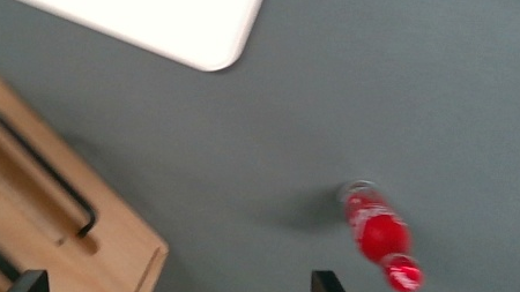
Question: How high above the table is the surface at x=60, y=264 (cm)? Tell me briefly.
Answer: Its height is 18.5 cm.

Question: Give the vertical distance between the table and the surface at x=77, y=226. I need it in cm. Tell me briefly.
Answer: Its height is 12.2 cm.

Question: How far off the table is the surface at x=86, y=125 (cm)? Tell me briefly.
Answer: It's 0.0 cm up.

